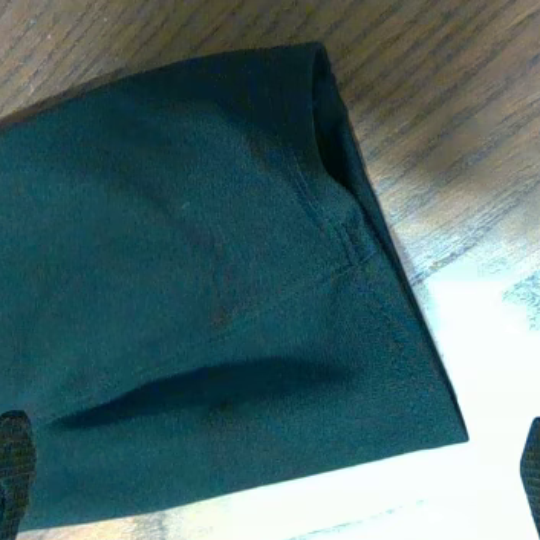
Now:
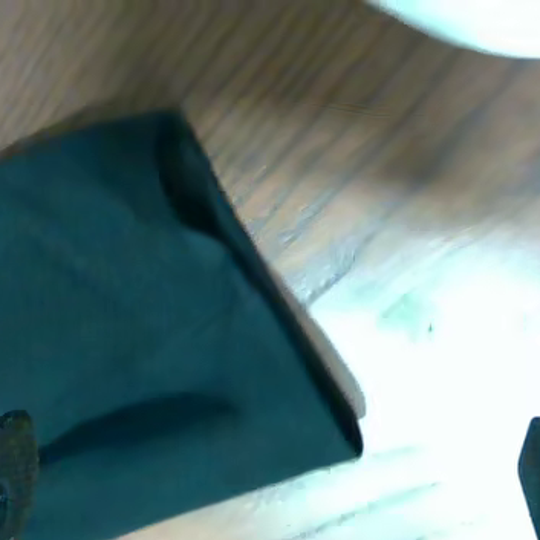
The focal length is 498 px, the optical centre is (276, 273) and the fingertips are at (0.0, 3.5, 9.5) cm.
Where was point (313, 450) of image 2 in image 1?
[418, 429]
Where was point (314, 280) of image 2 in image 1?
[438, 250]
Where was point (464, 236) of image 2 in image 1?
out of view
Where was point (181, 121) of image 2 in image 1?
[321, 60]
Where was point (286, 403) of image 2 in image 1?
[393, 377]
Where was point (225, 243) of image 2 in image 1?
[354, 197]
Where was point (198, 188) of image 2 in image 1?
[333, 134]
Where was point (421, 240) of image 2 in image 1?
out of view
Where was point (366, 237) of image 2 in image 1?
[505, 209]
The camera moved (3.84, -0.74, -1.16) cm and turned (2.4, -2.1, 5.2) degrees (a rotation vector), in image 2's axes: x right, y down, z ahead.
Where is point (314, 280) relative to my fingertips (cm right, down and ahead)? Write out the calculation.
Match in image 1: (438, 250)
Lens distortion: small
Corrected for the turn = (438, 250) rotated by (-2.4, 2.1, -5.2) degrees = (456, 255)
Disparity in x = 456 - 314 = 142 px
Pixels from centre = 456 - 276 = 180 px
Depth = (focal length * move right - pixels from centre * move ahead) / disparity = (498 * 3.84 - 180 * (-1.16)) / 142 = (1912.32 - (-208.8)) / 142 = 2121.12 / 142 = 14.9 cm
Right of the camera = (x - centre x) * depth / focal length = (314 - 276) * 14.9 / 498 = 1.1 cm
Down from the camera = (y - centre y) * depth / focal length = (280 - 273) * 14.9 / 498 = 0.2 cm
Offset = (right, down, depth) - fingertips = (1.1, 0.2, 14.9) - (0.0, 3.5, 9.5) = (1.1, -3.3, 5.4) cm
Would closing now pinch that exact spot? no
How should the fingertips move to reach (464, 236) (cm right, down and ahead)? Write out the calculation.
Match in image 1: out of view, so can't triangulate
Depth ~ 13.5 cm
Right of the camera = (x - centre x) * depth / focal length = (464 - 276) * 13.5 / 498 = 5.1 cm
Down from the camera = (y - centre y) * depth / focal length = (236 - 273) * 13.5 / 498 = -1.0 cm
Offset = (right, down, depth) - fingertips = (5.1, -1.0, 13.5) - (0.0, 3.5, 9.5) = (5.1, -4.5, 4.0) cm
Would closing now pinch that exact spot? no
